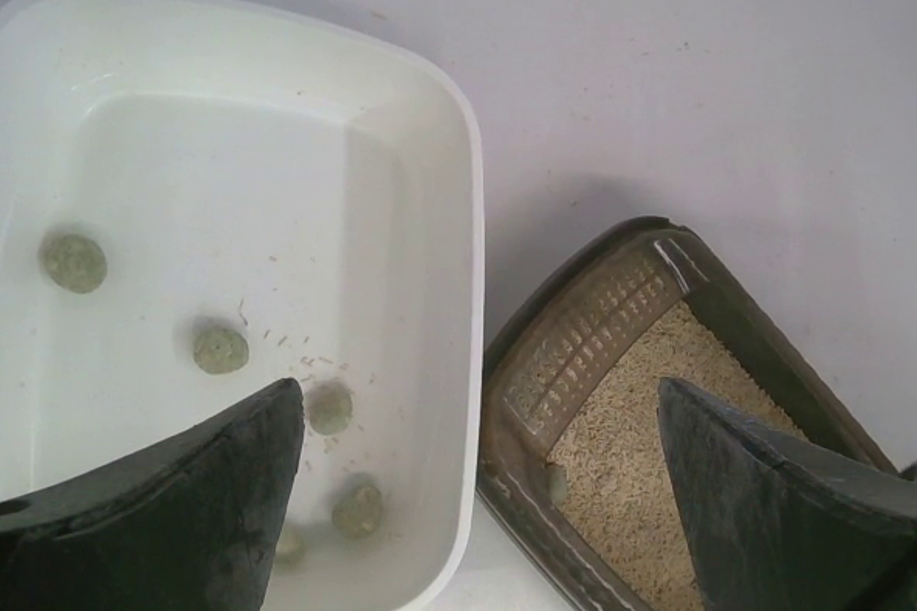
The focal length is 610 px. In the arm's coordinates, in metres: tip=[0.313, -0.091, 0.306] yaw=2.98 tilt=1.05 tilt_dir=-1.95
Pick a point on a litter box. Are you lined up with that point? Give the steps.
Litter box: at (584, 351)
Spot straight below the gripper: (340, 399)
Gap right in the image ≈ 0.157 m
Gap up in the image ≈ 0.033 m
Image right, in the arm's axes = (cos(yaw), sin(yaw)) = (cos(2.98), sin(2.98)) = (-0.987, 0.161)
Image up, in the arm's axes = (-sin(yaw), cos(yaw)) = (-0.161, -0.987)
Move = gap right × image right + gap up × image up = 0.157 × (-0.987, 0.161) + 0.033 × (-0.161, -0.987) = (-0.160, -0.007) m
Target = tip + move = (0.313, -0.091) + (-0.160, -0.007) = (0.153, -0.098) m
Distance to move = √((-0.160)² + (-0.007)²) = 0.160 m
Lined up (within 0.02 m)? 0.160 ≥ 0.02, so no
